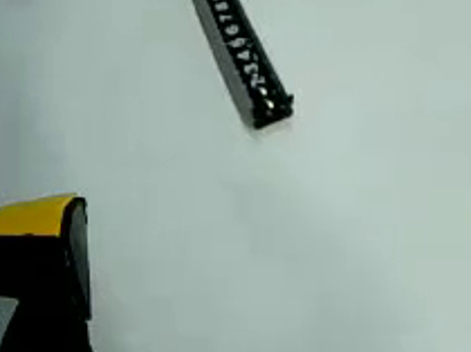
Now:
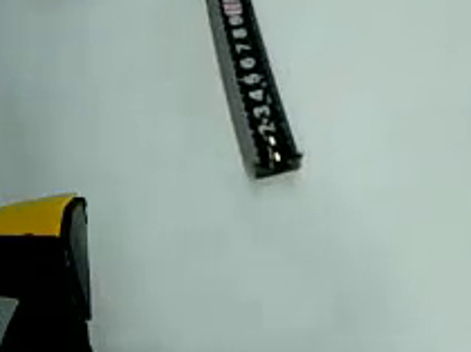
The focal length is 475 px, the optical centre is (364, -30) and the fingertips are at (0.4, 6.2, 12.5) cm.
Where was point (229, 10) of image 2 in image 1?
out of view
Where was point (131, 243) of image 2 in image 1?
[130, 245]
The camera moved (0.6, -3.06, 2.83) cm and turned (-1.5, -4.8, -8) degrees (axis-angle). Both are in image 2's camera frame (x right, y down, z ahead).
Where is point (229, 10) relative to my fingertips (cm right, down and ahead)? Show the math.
In image 1: out of view, so can't triangulate
Estimated depth ≈ 27.4 cm
Right of the camera ≈ -8.0 cm
Down from the camera ≈ 2.3 cm
From the fingertips = (right, down, depth) - fingertips = (-8.0, 2.3, 27.4) - (0.4, 6.2, 12.5) = (-8.4, -3.9, 14.9) cm
Between the fingers? no
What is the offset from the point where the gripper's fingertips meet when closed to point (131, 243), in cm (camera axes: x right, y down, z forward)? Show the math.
In image 1: (130, 245)
Lens distortion: too large to triangulate
Estimated depth ≈ 18.8 cm
Right of the camera ≈ -11.6 cm
Down from the camera ≈ 13.6 cm
From the fingertips = (right, down, depth) - fingertips = (-11.6, 13.6, 18.8) - (0.4, 6.2, 12.5) = (-12.0, 7.4, 6.3) cm
Between the fingers? no
